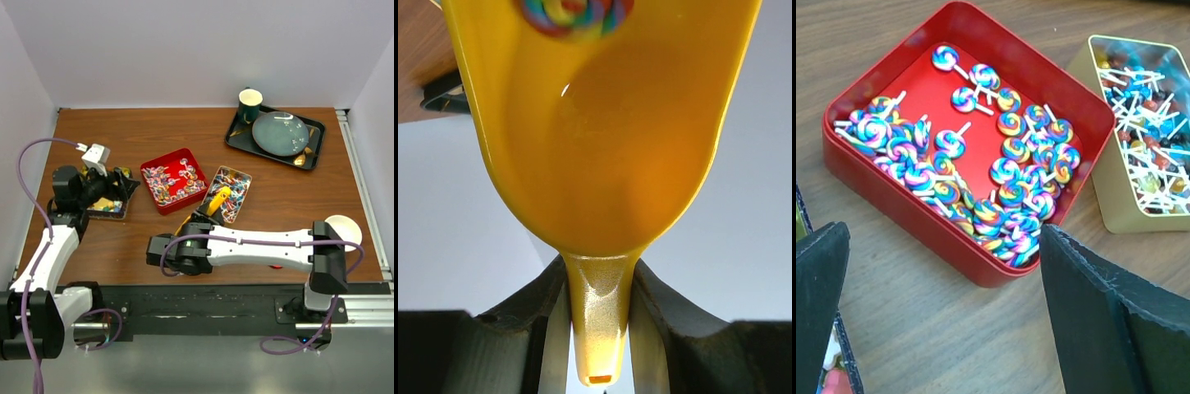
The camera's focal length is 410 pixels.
(1) In the direction the gripper is pointing, how far off is the glossy red tin located at (923, 89)?
Solution: 22.4 cm
(2) Depth to the narrow gold tin located at (1104, 199), please.
Solution: 37.2 cm
(3) Q: lateral offset of the narrow gold tin located at (1104, 199) from the end effector's fingertips.
Solution: 13.5 cm to the right
(4) Is the glossy red tin located at (923, 89) left or right of the robot hand?
Solution: Left
